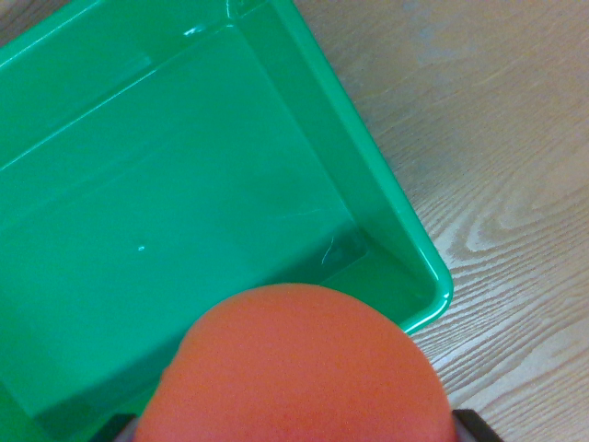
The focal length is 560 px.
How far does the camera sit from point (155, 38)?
42.2 cm

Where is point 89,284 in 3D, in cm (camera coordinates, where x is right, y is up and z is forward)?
(-18.2, -5.0, 49.3)

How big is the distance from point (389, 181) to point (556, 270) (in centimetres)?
23.2

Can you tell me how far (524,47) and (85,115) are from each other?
1.218ft

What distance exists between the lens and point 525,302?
51.4 cm

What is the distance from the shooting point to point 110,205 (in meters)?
0.483

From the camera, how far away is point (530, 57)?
0.479 metres

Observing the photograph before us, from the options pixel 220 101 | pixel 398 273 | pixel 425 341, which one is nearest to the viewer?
pixel 398 273

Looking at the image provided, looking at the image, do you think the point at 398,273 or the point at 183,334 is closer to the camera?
the point at 398,273

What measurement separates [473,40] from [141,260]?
339 mm

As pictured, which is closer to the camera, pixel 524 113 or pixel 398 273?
pixel 398 273

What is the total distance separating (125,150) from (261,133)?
0.379 feet

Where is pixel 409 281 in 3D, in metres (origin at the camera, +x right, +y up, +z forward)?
(0.083, -0.040, 0.417)

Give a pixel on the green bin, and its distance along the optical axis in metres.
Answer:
[184, 184], 0.483 metres

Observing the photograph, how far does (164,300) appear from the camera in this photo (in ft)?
1.635

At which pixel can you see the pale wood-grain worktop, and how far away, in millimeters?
(496, 138), 488 millimeters

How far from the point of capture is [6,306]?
491mm

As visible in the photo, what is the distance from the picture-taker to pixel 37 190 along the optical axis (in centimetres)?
47.8

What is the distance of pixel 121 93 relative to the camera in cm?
46.8
